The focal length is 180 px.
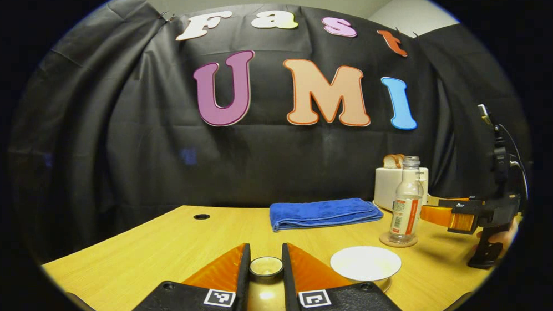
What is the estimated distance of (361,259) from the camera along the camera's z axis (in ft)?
0.507

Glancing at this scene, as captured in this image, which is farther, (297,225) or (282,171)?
(282,171)

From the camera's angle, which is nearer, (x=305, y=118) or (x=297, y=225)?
(x=297, y=225)

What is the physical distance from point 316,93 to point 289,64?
0.598 feet

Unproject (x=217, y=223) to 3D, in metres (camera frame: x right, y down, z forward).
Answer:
(-0.163, 0.215, 0.443)

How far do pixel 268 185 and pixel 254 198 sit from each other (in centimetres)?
7.6

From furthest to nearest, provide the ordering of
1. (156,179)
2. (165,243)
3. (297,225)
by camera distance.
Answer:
1. (156,179)
2. (297,225)
3. (165,243)

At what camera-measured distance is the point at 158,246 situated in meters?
0.250

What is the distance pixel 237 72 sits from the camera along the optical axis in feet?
1.807

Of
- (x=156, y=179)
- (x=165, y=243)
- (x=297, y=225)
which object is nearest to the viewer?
(x=165, y=243)

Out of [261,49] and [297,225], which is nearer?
[297,225]

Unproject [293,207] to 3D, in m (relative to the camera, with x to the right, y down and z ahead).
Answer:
(0.056, 0.192, 0.555)

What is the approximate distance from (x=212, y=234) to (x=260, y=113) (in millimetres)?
484

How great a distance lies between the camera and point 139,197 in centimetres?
49.0

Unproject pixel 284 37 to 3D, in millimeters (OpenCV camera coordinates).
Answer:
(50, -643, 671)

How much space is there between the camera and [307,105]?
2.107 feet

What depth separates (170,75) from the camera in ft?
1.978

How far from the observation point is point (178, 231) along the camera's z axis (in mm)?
347

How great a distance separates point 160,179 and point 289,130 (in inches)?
21.22

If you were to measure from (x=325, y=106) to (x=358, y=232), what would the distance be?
51.3cm

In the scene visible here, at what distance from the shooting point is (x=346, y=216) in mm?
447

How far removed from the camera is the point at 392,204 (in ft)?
1.510

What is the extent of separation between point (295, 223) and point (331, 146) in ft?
1.183
